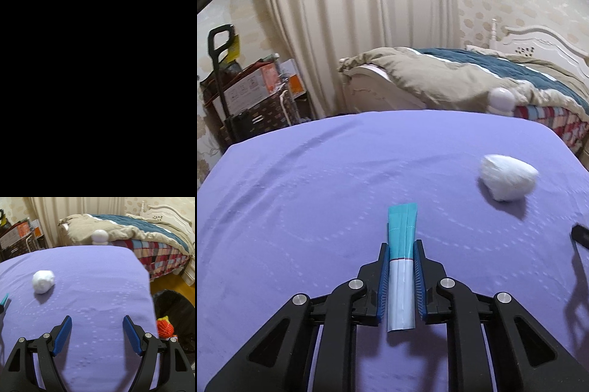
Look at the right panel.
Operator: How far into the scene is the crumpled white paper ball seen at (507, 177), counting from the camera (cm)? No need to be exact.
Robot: 14 cm
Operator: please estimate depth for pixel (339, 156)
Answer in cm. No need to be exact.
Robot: 23 cm
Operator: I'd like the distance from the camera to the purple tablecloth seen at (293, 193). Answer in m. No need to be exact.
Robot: 0.19 m
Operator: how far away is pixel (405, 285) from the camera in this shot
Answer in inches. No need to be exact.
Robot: 4 in
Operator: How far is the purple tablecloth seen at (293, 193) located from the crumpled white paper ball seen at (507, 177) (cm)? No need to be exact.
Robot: 22 cm
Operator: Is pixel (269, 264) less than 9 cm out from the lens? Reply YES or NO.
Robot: NO
